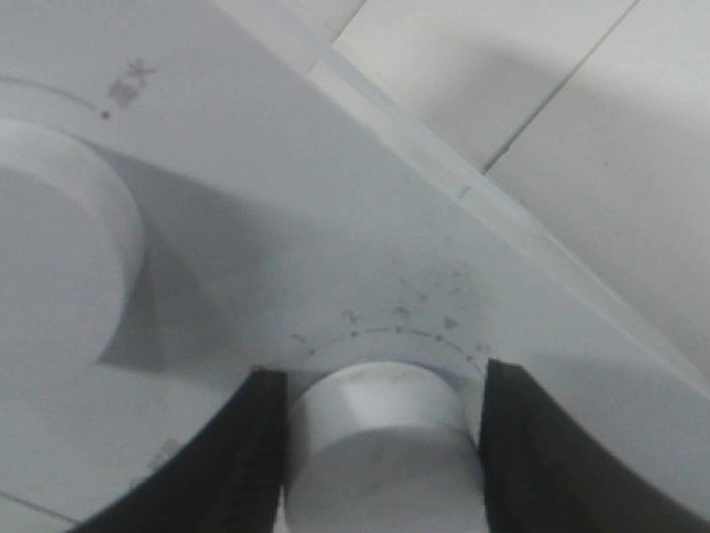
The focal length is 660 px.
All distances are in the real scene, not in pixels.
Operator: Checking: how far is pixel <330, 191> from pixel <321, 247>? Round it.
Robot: 1 centimetre
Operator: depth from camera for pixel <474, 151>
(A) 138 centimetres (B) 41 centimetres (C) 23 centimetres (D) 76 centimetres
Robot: B
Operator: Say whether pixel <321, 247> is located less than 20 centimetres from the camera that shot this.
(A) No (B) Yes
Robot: B
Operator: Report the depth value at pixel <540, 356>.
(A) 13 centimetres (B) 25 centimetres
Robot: A
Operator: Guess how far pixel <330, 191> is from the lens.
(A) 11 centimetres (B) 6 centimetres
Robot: A
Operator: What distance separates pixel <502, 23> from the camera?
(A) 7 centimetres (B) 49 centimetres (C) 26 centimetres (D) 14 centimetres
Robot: B
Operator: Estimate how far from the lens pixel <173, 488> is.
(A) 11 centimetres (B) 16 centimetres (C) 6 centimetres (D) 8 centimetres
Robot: D
